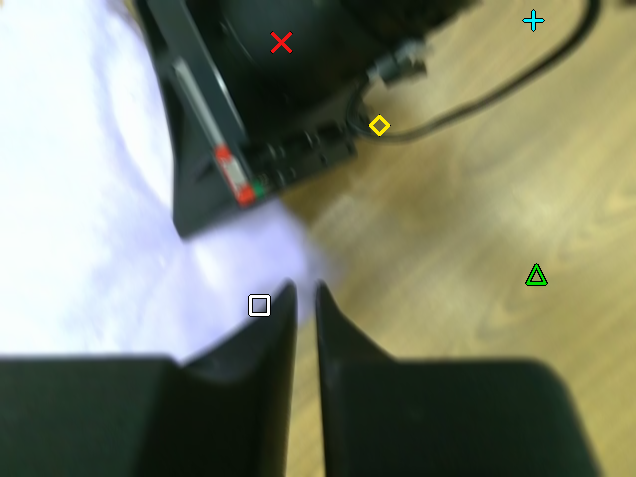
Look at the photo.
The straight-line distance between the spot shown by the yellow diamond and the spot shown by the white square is 11.6cm.
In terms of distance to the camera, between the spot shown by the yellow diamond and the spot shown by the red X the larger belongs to the spot shown by the yellow diamond.
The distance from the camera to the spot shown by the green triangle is 20.8cm.
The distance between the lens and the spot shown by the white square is 20.9cm.
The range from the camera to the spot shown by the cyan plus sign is 20.7cm.
